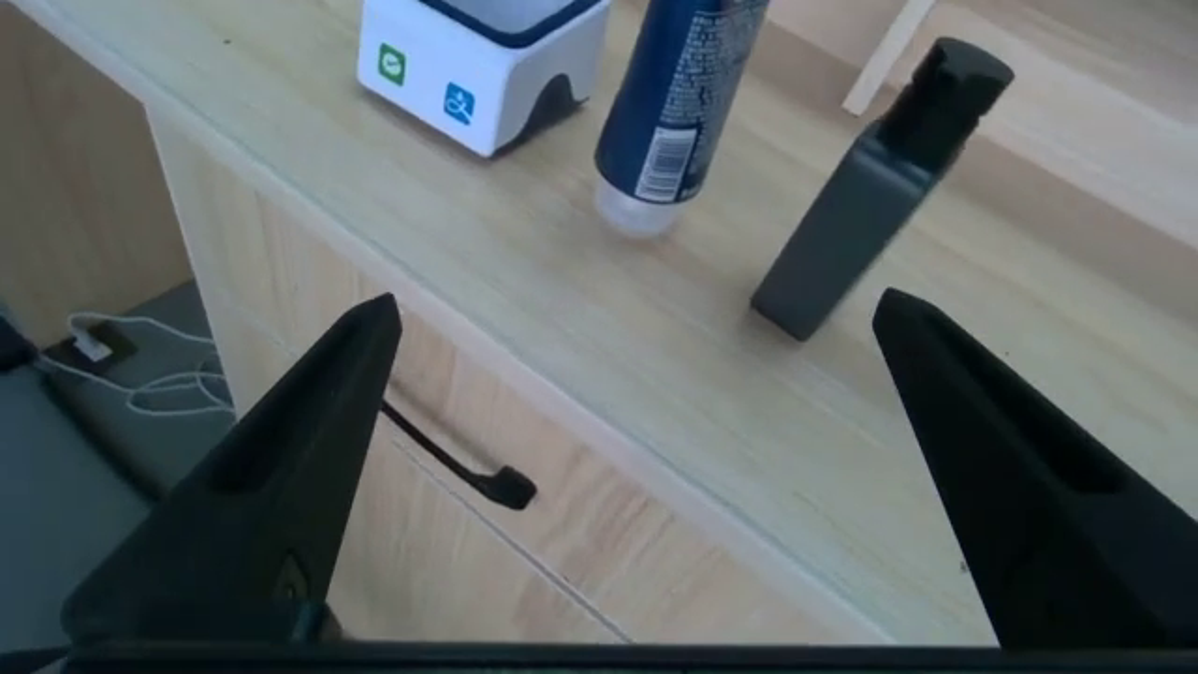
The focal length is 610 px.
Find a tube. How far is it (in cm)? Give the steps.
Location: (678, 103)
Endpoints: (620, 89), (722, 127)
Apparent span = sqrt((722 - 620)^2 + (127 - 89)^2) = 109 px
Actual span: about 4.9 cm
Distance from the camera = focal length * actual span / apparent span = 610 * 4.9 / 109 = 27.4 cm
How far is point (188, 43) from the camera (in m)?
0.343
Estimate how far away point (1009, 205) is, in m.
0.441
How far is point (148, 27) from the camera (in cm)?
34.4
